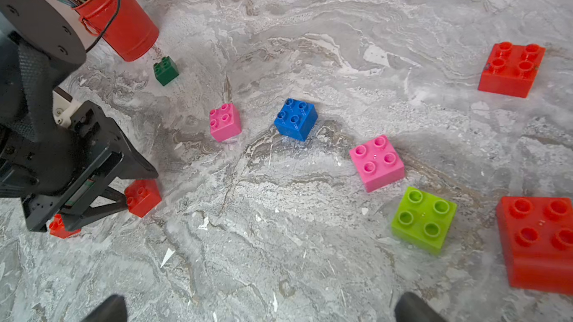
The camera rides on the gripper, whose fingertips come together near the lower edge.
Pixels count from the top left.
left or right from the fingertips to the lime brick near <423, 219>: Right
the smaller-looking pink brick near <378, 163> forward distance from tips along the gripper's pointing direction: 14 centimetres
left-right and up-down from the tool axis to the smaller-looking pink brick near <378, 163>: 9 centimetres to the right / 2 centimetres down
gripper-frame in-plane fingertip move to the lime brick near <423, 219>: 11 centimetres to the right / 4 centimetres down
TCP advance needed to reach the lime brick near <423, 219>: 9 centimetres
